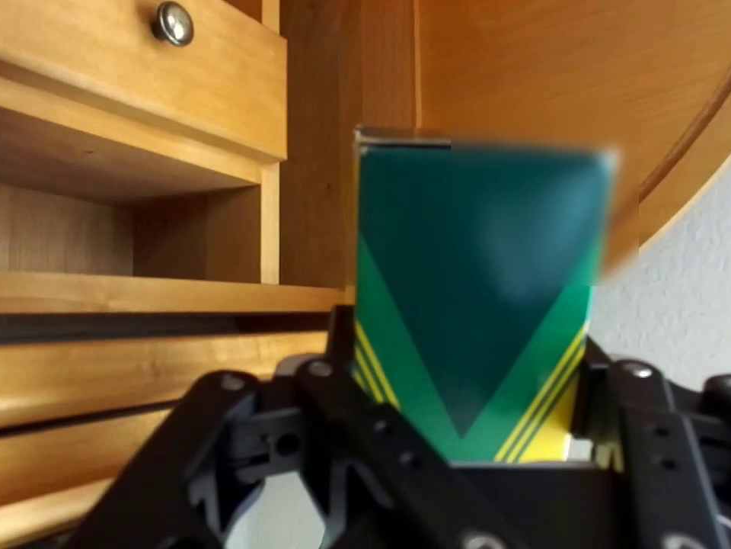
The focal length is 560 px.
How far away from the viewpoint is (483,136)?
0.404 m

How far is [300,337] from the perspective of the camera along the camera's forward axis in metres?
0.298

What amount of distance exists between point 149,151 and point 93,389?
14.7 cm

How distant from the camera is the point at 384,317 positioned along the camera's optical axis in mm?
133

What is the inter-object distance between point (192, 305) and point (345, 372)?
0.662 feet

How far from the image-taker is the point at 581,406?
0.137 metres

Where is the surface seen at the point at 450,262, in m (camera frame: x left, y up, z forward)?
(-0.019, 0.003, 0.130)

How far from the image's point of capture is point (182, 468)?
0.090 m

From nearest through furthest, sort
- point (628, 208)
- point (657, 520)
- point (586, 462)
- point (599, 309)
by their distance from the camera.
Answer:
point (657, 520), point (586, 462), point (628, 208), point (599, 309)

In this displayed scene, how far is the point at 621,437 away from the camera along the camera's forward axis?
0.096m

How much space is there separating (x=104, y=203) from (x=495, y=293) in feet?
1.192

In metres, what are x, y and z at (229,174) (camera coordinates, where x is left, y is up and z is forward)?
(0.084, 0.062, 0.342)

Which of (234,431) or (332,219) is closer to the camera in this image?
(234,431)

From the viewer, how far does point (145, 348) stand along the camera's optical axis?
0.214m

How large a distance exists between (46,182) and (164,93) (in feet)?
0.435

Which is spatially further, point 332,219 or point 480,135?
point 332,219

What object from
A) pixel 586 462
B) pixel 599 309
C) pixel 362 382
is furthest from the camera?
pixel 599 309

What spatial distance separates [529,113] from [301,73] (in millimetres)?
208

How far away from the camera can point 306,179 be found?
481 mm

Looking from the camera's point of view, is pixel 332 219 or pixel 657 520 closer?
pixel 657 520

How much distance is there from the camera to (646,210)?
0.349 metres

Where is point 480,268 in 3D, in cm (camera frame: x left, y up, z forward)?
(-2.6, 0.1, 13.1)

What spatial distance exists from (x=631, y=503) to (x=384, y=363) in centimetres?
6.6
